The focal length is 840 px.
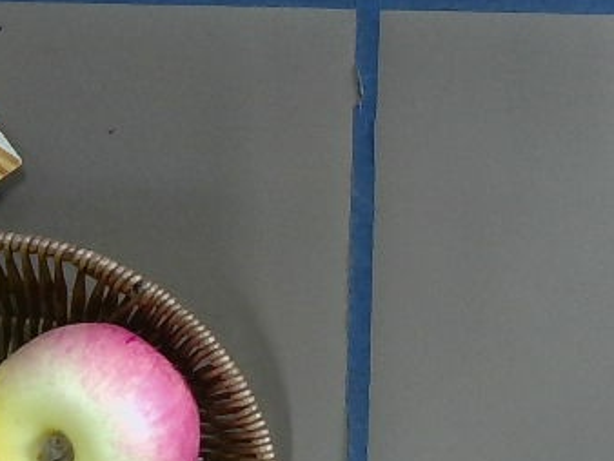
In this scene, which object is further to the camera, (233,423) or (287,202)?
(287,202)

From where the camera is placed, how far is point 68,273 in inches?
13.24

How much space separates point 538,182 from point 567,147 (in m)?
0.019

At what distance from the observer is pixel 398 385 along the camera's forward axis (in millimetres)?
363

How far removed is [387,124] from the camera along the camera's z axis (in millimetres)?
364

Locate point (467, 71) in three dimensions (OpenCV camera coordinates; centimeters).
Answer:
(7.0, -6.9, 36.2)

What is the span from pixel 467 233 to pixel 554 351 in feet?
0.211

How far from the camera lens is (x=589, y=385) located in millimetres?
358

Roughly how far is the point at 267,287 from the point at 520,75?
143 millimetres

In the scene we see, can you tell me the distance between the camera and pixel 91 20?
14.64 inches

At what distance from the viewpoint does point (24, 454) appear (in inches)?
11.27

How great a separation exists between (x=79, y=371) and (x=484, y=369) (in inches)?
6.73

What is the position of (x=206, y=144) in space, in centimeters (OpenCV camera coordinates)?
(-4.3, -3.7, 36.8)

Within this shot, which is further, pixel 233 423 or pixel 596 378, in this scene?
pixel 596 378

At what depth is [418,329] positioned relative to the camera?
0.363m

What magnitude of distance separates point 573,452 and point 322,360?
0.385 ft

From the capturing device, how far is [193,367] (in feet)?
1.077

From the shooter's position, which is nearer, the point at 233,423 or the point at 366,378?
the point at 233,423

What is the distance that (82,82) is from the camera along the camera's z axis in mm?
372

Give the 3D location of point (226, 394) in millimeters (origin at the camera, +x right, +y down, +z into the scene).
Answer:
(-31, 64, 325)

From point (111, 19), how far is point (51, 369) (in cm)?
16.0
